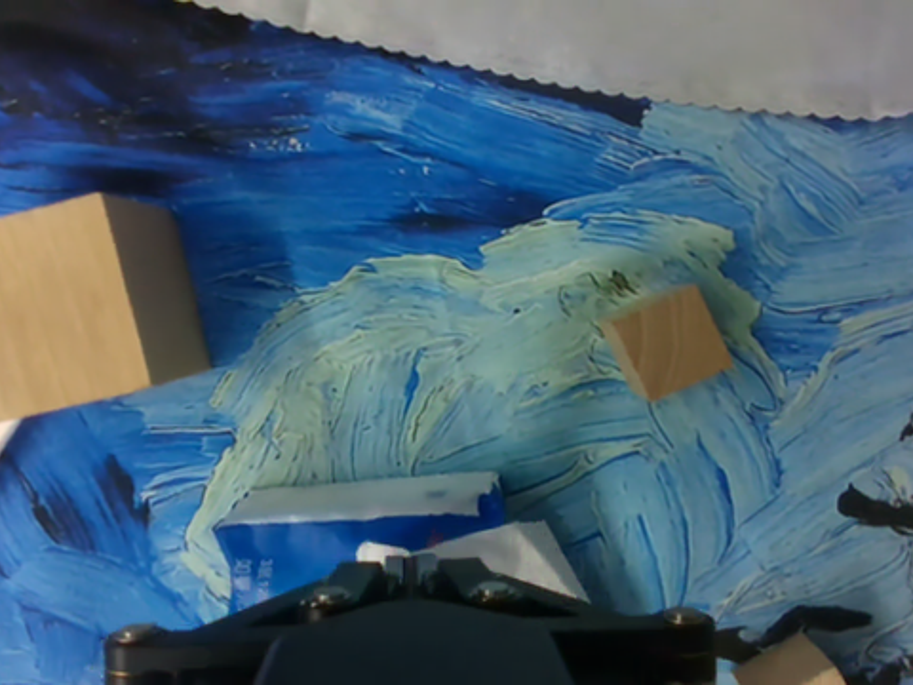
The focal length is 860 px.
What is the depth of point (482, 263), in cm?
30.8
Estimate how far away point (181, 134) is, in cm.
30.8
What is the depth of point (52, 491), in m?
0.317
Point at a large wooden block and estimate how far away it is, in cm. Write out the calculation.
Pixel: (59, 278)
Opposite edges: (41, 207), (88, 399)
Size in pixels = sqrt((88 - 41)^2 + (399 - 207)^2) = 198 px
True size ≈ 5.8 cm
Distance = focal length * true size / size in pixels = 860 * 5.8 / 198 = 25.2 cm
